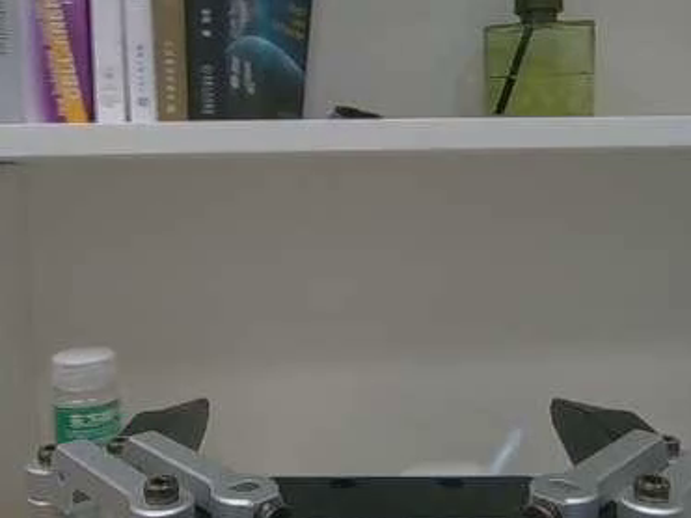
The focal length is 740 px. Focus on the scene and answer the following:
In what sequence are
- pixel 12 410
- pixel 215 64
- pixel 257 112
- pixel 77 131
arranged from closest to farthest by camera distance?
pixel 77 131 → pixel 215 64 → pixel 257 112 → pixel 12 410

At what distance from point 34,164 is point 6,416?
0.700 feet

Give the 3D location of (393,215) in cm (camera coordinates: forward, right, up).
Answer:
(67.4, 4.4, 4.0)

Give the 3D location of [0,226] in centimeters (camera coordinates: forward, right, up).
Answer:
(58.9, -27.8, 2.6)

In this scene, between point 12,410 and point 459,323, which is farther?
point 459,323

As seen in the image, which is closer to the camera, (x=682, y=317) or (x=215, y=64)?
(x=215, y=64)

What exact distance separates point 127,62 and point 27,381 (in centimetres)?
32.8

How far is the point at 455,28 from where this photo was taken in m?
0.658

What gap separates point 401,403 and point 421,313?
8.8cm

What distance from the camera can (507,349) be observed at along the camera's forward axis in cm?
70.0

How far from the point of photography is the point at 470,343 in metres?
0.696

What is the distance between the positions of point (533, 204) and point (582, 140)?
24.6cm

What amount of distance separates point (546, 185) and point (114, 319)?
41.5cm

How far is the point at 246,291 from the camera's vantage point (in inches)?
26.43

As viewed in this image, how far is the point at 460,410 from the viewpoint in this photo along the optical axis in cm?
70.4

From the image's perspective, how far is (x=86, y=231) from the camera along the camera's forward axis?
0.651m

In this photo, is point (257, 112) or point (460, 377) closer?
point (257, 112)

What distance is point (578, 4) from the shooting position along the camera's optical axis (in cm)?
66.9

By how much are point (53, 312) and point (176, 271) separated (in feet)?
0.379

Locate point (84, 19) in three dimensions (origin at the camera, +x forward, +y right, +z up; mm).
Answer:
(456, -164, 150)

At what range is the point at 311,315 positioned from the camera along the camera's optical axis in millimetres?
679

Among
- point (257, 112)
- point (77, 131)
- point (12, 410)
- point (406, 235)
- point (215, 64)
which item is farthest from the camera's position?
point (406, 235)

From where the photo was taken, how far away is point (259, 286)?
2.203 feet
